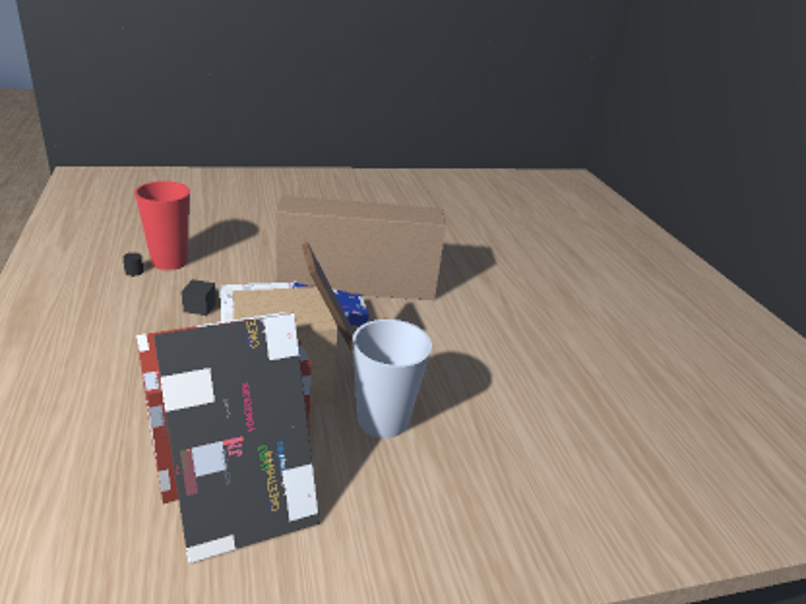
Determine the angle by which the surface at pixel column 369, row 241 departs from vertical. 0°
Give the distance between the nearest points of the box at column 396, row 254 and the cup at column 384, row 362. 20 cm
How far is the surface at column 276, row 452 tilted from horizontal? 63°
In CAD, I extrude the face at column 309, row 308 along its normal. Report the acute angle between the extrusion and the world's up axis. 0°
